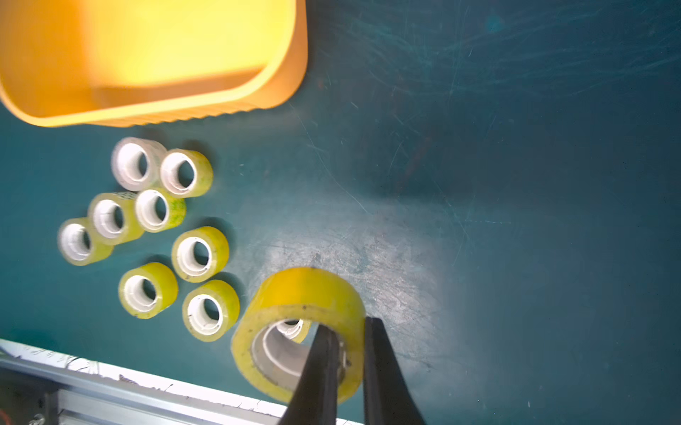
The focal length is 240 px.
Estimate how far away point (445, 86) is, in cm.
19.3
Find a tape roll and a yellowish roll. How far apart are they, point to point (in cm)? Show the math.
Tape roll: pixel (143, 306), depth ≈ 23.7 cm
Yellowish roll: pixel (206, 235), depth ≈ 22.0 cm
Offset in the image plane ≈ 10.0 cm
Depth offset = 23.7 - 22.0 = 1.7 cm
Straight-line distance = sqrt(offset in the image plane^2 + depth offset^2) = sqrt(10.0^2 + 1.7^2) = 10.1 cm
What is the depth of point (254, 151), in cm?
22.1
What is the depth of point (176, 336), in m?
0.25
